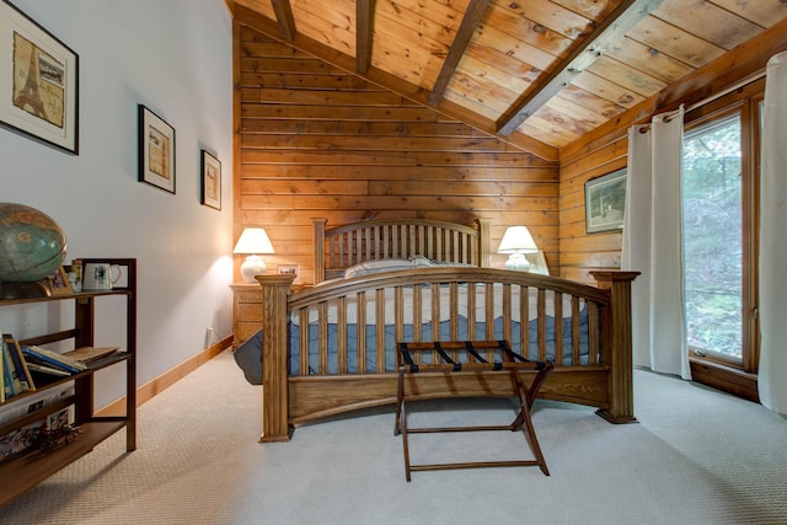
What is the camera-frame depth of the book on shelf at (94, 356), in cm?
142.6
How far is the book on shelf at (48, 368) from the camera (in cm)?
119.7
